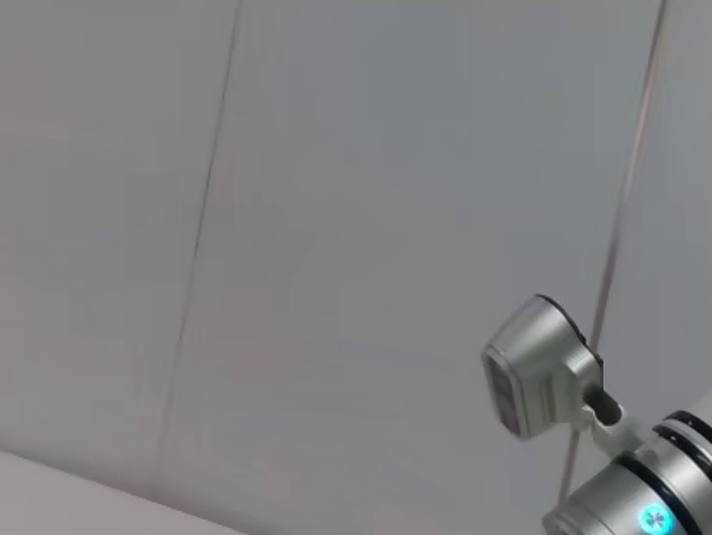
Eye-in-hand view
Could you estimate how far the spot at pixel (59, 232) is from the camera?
about 1.026 m
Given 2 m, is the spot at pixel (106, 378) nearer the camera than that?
yes
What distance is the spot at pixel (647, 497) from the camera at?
about 0.498 m
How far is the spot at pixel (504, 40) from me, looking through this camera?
about 0.851 m
